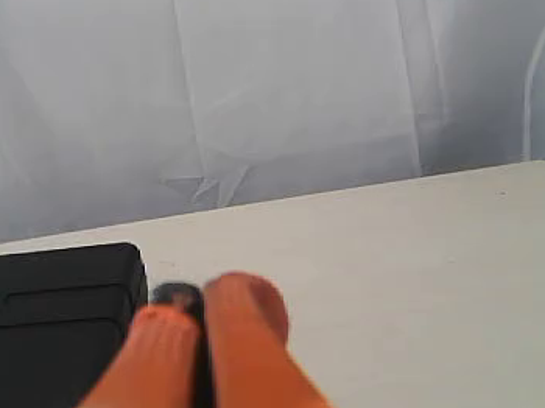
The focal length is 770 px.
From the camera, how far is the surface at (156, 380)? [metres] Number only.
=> 0.087
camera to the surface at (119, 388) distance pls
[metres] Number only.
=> 0.085
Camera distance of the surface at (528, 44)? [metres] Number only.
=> 0.776
